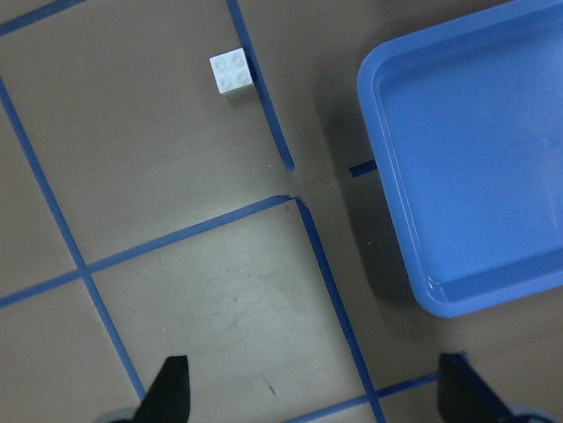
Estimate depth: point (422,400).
45.0 centimeters

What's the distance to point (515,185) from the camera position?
40.4 centimeters

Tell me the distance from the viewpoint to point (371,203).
41.1 centimeters

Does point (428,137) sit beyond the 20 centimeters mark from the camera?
yes

